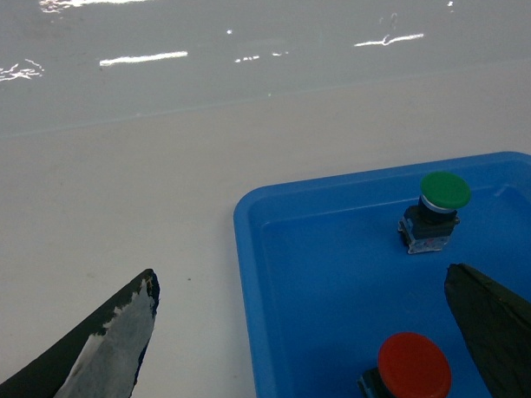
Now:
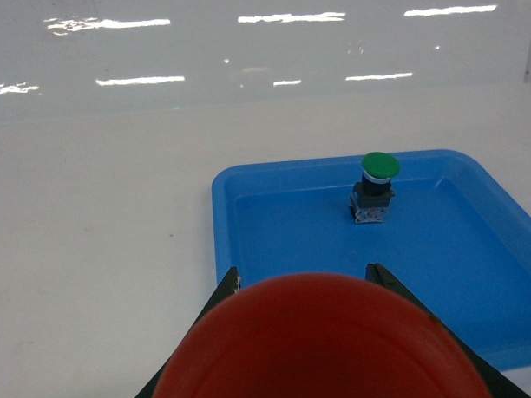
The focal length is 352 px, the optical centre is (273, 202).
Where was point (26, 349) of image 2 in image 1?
out of view
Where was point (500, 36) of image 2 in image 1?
out of view
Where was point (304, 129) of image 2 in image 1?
[332, 127]
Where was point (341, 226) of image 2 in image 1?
[391, 259]
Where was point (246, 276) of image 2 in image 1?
[283, 333]
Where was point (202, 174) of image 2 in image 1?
[219, 194]
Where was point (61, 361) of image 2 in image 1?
out of view
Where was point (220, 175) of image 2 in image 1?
[243, 201]
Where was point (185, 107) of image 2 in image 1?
[192, 105]
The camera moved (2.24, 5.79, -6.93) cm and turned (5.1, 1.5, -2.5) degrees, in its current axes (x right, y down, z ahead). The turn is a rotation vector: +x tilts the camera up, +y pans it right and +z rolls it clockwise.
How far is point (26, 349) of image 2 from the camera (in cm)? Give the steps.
Same point in image 1: out of view, so can't triangulate
Estimated depth ≈ 28.7 cm
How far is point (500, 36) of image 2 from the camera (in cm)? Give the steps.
Same point in image 1: out of view, so can't triangulate
Estimated depth ≈ 66.6 cm
